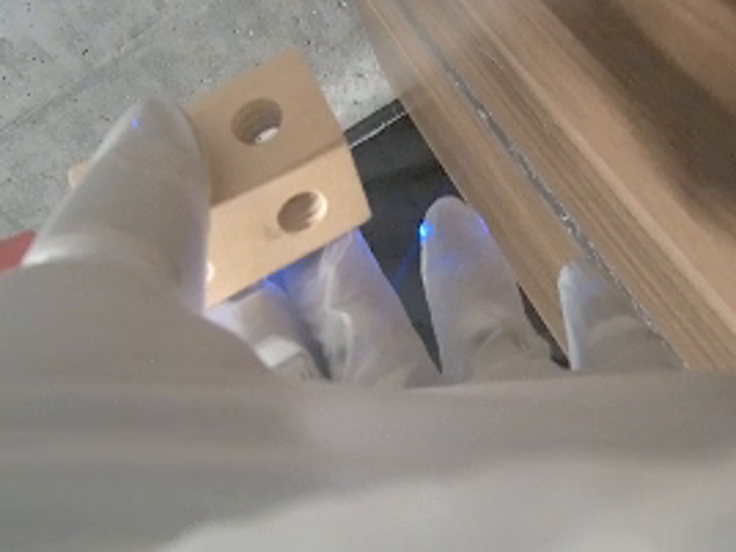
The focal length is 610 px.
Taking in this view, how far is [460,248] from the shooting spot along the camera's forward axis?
0.563 ft

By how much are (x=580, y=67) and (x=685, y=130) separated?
6.1 cm

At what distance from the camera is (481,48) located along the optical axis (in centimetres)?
34.9

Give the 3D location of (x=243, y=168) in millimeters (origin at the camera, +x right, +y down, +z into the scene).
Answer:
(-27, -21, 135)

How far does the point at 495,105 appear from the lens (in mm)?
380

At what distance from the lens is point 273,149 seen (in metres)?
0.137

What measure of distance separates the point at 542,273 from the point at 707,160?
31.5 centimetres

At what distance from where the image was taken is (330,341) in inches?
6.65

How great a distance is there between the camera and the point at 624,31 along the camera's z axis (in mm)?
196

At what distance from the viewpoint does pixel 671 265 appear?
24.5 centimetres

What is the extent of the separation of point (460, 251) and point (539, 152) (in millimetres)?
192

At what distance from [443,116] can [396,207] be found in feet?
0.645

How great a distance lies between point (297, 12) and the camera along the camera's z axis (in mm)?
760

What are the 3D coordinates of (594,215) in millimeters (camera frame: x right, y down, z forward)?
(113, -27, 305)

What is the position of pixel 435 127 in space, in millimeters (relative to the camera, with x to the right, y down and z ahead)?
(70, -137, 641)

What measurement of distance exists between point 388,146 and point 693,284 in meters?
0.602

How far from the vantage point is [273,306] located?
174mm
